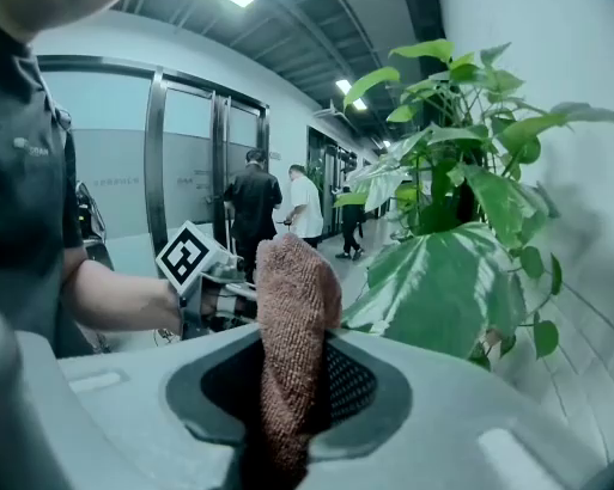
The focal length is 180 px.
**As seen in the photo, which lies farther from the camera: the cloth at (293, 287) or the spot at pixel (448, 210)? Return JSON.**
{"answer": "spot at pixel (448, 210)"}

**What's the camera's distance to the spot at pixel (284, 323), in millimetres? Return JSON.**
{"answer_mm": 84}

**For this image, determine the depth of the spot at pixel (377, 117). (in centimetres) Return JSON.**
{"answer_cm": 349.0}

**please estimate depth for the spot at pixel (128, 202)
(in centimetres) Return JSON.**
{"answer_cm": 125.8}

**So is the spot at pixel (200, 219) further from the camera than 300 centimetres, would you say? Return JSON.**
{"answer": false}

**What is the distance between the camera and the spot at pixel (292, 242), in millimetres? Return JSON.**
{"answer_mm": 96}

